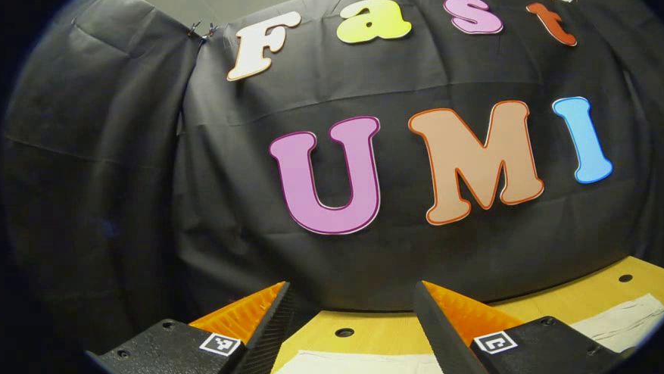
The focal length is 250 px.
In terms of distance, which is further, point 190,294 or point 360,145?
point 190,294

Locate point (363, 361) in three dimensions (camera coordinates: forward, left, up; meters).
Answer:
(0.402, -0.055, -0.442)

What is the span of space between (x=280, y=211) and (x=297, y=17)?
73.5 cm

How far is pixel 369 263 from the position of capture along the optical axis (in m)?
0.591

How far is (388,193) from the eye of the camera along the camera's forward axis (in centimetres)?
55.5

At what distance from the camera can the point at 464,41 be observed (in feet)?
1.547

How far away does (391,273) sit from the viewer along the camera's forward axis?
0.578m

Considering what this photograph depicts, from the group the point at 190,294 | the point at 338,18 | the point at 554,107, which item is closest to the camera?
the point at 554,107

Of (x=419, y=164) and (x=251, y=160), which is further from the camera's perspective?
(x=251, y=160)

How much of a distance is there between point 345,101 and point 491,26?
53.9 centimetres

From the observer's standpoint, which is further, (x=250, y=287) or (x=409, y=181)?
(x=250, y=287)

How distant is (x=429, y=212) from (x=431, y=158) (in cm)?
14.3

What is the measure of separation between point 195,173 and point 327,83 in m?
0.507

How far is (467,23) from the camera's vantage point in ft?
1.541

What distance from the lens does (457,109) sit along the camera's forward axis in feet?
1.629

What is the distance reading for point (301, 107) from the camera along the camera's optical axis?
2.017 feet

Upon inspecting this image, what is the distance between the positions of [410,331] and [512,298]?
312 millimetres

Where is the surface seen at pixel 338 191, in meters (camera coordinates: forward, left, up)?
(0.593, -0.016, -0.014)

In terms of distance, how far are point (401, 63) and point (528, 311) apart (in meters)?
0.810

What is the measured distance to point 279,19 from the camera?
25.64 inches

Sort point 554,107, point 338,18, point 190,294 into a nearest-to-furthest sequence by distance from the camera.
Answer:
1. point 554,107
2. point 338,18
3. point 190,294

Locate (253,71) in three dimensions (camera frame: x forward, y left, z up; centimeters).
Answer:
(67.1, 26.4, 41.6)

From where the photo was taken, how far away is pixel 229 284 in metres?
0.681
